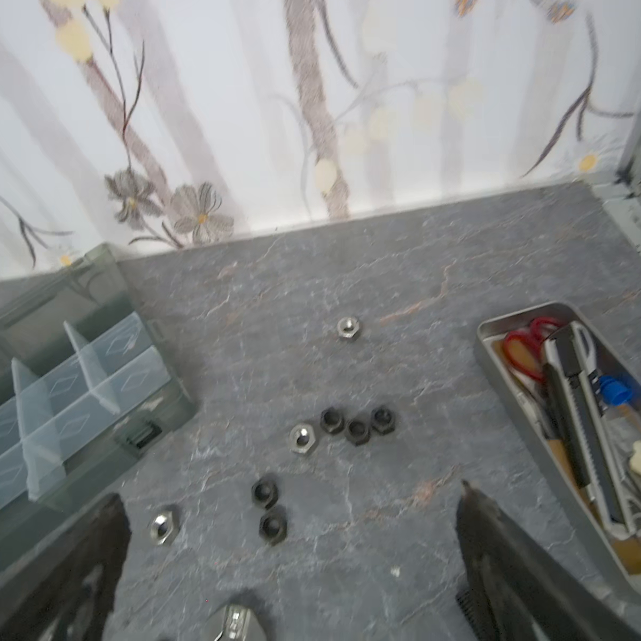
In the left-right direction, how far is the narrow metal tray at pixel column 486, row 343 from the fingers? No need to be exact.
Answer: Right 178 mm
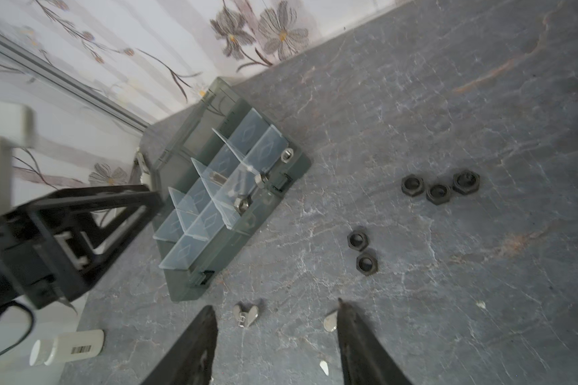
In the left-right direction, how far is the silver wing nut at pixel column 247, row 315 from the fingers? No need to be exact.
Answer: Left 36 mm
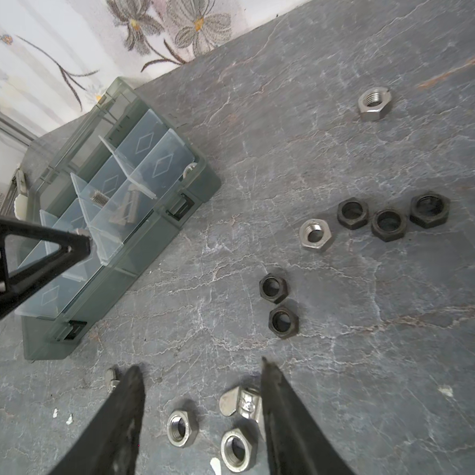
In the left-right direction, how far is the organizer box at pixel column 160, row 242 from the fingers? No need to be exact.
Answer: Left 42 mm
